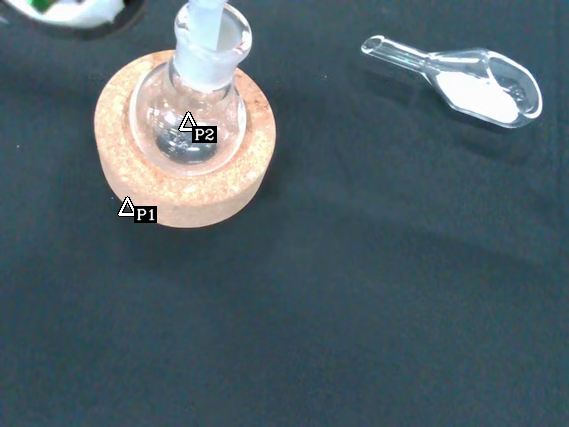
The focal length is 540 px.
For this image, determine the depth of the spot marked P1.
0.251m.

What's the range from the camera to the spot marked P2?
0.224m.

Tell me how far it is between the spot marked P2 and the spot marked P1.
0.055m.

